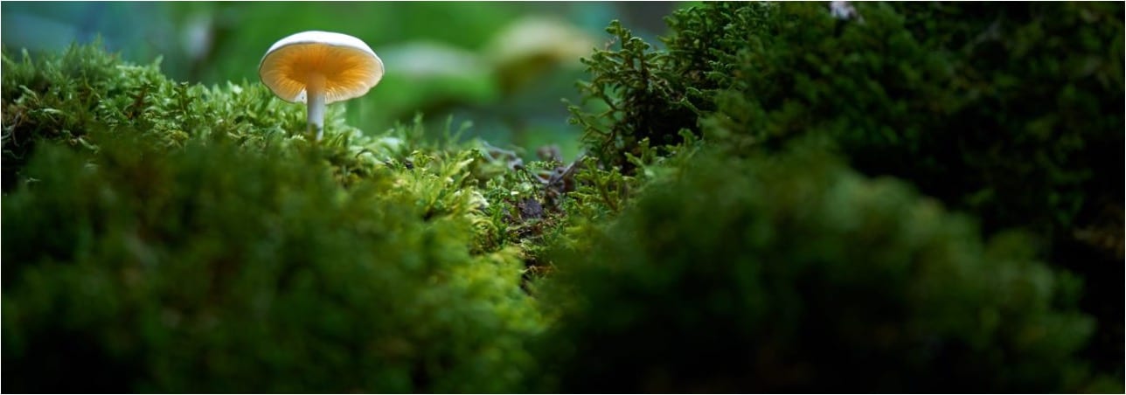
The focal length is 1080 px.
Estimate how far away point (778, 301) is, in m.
0.140
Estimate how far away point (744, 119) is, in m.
0.176
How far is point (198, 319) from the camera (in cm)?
14.2
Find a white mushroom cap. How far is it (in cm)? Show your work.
Location: (320, 62)
Edge pixels: (258, 65), (382, 66)
Size in the image = √((382 − 258)² + (66 − 65)²) = 124 px
True size ≈ 2.5 cm
Depth = focal length × true size / size in the image = 1080 × 2.5 / 124 = 21.8 cm
